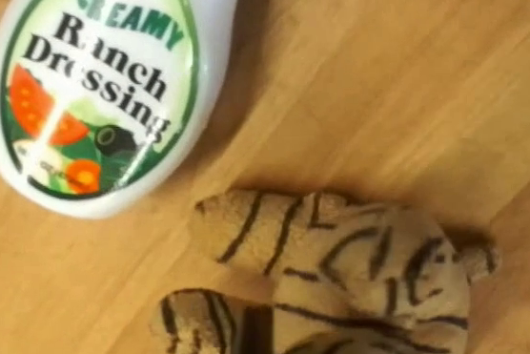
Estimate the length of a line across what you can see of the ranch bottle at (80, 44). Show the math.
Physical size ≈ 6.1 cm
Opposite edges: (0, 24), (222, 82)
Apparent size = √((222 − 0)² + (82 − 24)²) = 229 px
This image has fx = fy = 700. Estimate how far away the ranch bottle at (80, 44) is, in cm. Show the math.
Distance from the camera = focal length × physical size ÷ apparent size = 700 × 6.1 ÷ 229 = 18.6 cm
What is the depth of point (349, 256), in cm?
19.9
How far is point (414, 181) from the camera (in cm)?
23.4
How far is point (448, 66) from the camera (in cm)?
21.6
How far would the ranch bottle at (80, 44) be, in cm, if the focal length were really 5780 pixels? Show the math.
Distance from the camera = focal length × physical size ÷ apparent size = 5780 × 6.1 ÷ 229 = 154.0 cm
